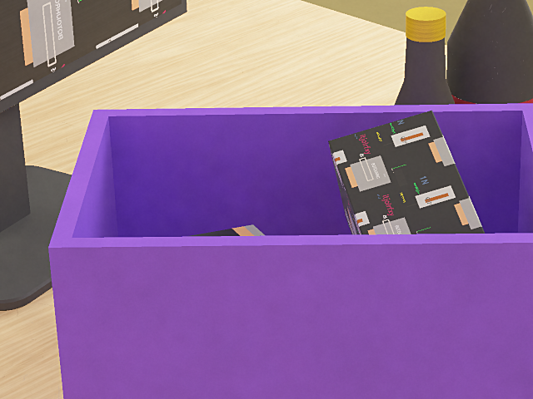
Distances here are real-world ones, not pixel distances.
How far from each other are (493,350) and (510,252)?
65 mm

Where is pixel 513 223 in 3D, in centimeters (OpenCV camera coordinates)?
(16.9, 1.6, 116.0)

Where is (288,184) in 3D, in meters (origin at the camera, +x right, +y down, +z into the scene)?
(0.015, -0.010, 1.154)

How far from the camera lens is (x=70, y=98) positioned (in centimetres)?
173.8

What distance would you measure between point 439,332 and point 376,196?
0.314 ft

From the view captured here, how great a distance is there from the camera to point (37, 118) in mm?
1694

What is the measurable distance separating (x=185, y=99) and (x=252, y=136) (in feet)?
1.954

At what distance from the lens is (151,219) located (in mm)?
1169

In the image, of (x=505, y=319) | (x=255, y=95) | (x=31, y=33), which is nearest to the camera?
(x=505, y=319)

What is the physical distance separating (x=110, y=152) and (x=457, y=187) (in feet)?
0.834

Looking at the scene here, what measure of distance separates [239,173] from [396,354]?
0.707ft

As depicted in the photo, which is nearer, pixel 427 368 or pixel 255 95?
pixel 427 368

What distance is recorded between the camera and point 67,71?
57.75 inches

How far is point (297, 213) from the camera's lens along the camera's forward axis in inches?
45.78

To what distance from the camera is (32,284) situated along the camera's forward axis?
1.364 meters

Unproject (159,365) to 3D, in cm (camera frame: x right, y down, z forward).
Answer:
(-6.3, 9.8, 100.0)

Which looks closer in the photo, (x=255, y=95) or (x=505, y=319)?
(x=505, y=319)

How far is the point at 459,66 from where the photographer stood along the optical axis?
51.61 inches

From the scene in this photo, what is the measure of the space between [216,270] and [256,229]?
5.95 inches

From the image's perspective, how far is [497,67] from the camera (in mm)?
1295

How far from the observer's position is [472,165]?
114.2 centimetres

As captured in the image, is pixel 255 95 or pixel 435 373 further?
pixel 255 95

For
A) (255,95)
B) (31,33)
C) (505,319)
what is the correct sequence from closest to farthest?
(505,319), (31,33), (255,95)
